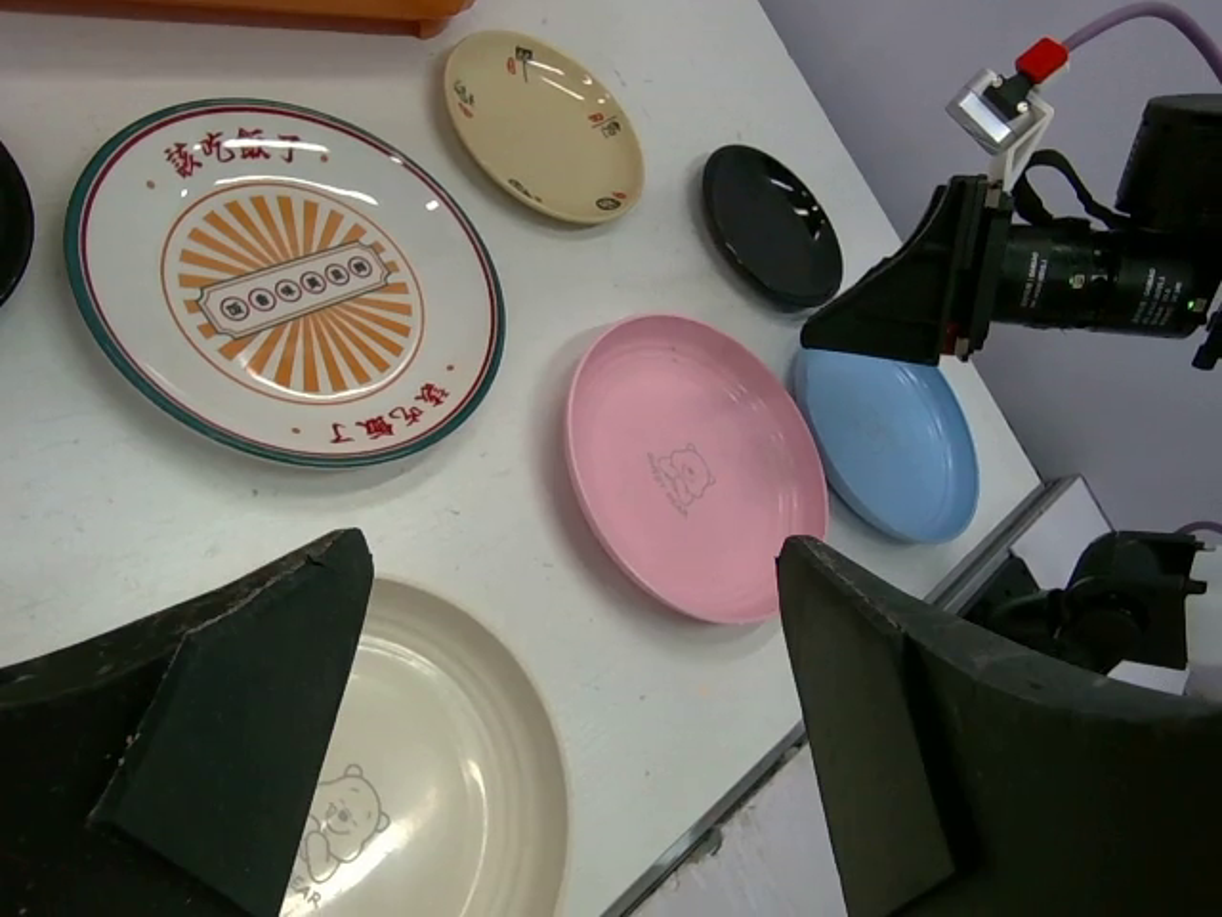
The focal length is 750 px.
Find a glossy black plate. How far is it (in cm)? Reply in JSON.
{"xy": [770, 228], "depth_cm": 60.8}
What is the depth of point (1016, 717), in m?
0.064
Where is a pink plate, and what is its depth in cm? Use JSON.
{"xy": [694, 457], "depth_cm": 48.4}
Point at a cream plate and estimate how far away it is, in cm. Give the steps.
Pixel: (545, 128)
Edges: (460, 43), (627, 211)
Size in pixels = √((627 - 460)² + (211 - 43)²) = 237 px
Physical size ≈ 15.1 cm
Distance from the camera = focal length × physical size / size in pixels = 750 × 15.1 / 237 = 47.8 cm
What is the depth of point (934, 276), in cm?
41.0
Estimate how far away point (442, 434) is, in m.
0.365
